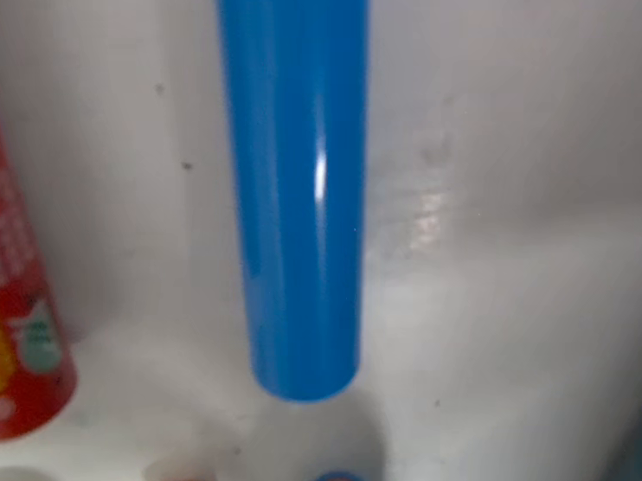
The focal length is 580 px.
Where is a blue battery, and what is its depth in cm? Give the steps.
Position in the image: (314, 169)
Endpoints: (232, 140), (364, 144)
Apparent size = √((364 − 232)² + (144 − 140)²) = 132 px
Real size ≈ 1.2 cm
Depth = focal length × real size ÷ apparent size = 580 × 1.2 ÷ 132 = 5.3 cm
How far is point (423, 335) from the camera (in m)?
0.084
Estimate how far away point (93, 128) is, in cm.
6.2
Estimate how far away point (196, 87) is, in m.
0.061
